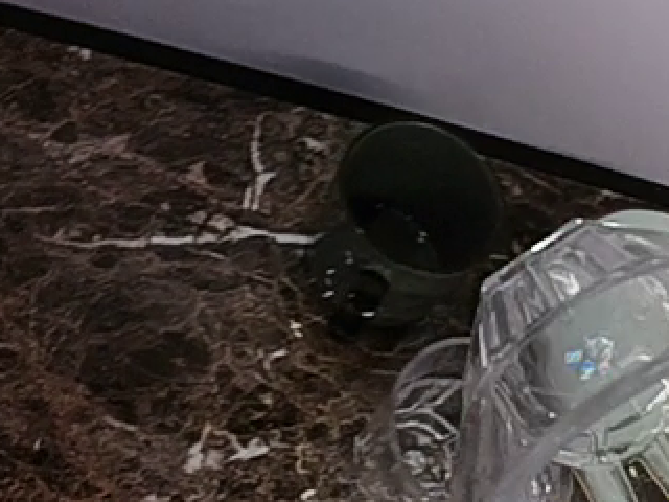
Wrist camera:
I'd like to know which is nearer the camera: point x=19, y=390 or point x=640, y=76.
point x=19, y=390
Depth comparison between point x=310, y=417 and point x=224, y=32: which is farther?
point x=224, y=32
Does the camera see point x=130, y=448 from a shorter distance than point x=155, y=178?
yes
Is the mug seen at x=410, y=214 out past 20 centimetres from the camera?
yes
Point x=264, y=293 is how far from the camera (cm)? Number only.
40.5
Please give distance of the mug seen at x=410, y=214 from point x=310, y=417. (Unit: cm) Number only.
13.6
